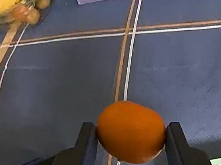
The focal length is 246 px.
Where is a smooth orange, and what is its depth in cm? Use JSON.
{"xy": [131, 132], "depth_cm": 11.0}
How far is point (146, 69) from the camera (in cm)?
26.4
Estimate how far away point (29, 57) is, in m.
0.340
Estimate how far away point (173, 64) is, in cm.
25.6
